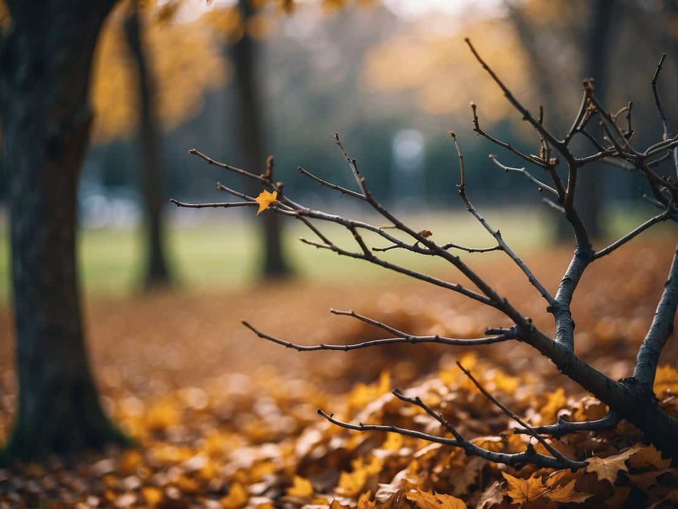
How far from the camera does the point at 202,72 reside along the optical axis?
52.4 feet

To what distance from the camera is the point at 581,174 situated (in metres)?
12.1

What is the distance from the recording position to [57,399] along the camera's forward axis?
3462 millimetres

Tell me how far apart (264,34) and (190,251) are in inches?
610

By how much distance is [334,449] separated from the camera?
2.64 metres

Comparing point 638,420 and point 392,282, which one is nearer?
point 638,420

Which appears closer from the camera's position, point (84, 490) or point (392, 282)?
point (84, 490)

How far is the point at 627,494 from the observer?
5.60 feet

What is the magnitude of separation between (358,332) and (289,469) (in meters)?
2.44

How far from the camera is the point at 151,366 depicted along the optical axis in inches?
256

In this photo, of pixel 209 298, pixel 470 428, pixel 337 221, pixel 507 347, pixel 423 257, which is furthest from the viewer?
pixel 423 257

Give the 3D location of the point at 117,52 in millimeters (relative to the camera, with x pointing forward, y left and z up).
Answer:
(13165, 5123, 4679)

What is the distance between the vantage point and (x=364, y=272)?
576 inches

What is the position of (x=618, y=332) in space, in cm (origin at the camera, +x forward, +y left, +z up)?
(466, -226, -63)

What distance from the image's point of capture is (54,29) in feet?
10.6

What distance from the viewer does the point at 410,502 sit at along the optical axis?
1.93m

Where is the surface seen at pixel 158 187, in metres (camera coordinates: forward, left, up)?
(12.26, 3.89, 1.44)

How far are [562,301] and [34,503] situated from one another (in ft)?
8.41

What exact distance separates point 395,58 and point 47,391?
18.2 metres

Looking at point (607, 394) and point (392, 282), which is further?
point (392, 282)

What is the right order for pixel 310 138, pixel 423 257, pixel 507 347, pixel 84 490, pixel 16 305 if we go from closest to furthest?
1. pixel 84 490
2. pixel 16 305
3. pixel 507 347
4. pixel 423 257
5. pixel 310 138

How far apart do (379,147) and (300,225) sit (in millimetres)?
12987

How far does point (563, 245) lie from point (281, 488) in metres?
11.9
